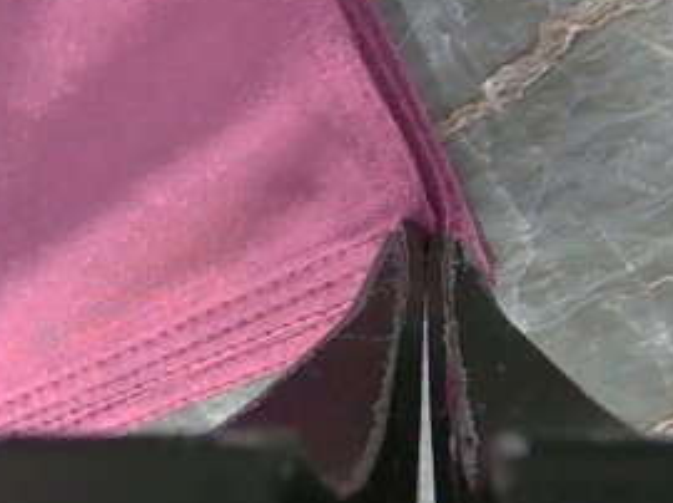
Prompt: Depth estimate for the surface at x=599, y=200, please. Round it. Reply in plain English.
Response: Roughly 16 cm from the viewpoint.

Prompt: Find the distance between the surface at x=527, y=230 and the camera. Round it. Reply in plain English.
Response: Its depth is about 16 cm.

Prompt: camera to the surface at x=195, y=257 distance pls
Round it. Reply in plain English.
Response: I'd estimate 17 cm.

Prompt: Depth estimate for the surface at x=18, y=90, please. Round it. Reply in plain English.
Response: Depth: 16 cm.

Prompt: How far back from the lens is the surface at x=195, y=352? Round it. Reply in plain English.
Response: Estimated at 18 cm.

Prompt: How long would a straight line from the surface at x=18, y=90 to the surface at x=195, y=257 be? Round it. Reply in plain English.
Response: About 4 cm apart.

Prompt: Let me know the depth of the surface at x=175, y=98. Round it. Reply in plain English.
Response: That's 16 cm.

